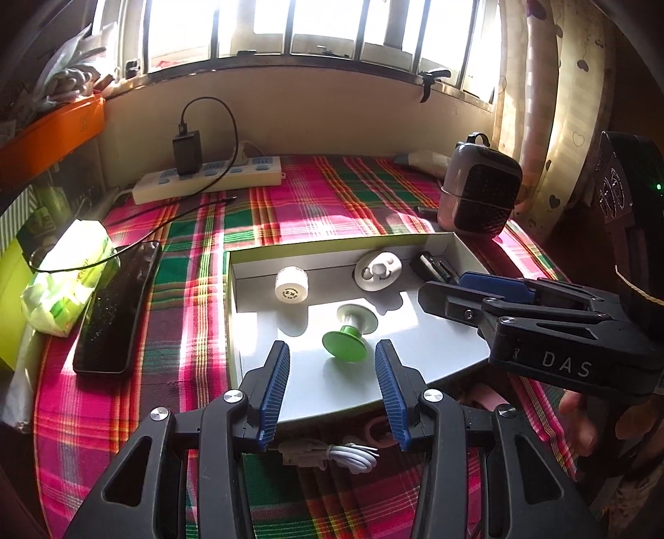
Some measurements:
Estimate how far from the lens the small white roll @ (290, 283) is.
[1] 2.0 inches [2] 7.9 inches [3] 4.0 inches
2
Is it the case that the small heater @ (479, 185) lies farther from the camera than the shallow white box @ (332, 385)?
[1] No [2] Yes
2
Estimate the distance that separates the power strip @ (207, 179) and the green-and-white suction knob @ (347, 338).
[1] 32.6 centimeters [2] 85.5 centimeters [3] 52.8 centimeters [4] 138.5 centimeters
1
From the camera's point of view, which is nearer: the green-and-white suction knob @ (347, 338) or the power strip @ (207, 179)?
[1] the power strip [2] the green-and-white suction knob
2
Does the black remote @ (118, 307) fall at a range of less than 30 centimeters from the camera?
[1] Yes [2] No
1
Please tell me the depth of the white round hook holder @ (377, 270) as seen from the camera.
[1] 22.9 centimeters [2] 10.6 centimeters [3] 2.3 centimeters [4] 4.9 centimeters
1
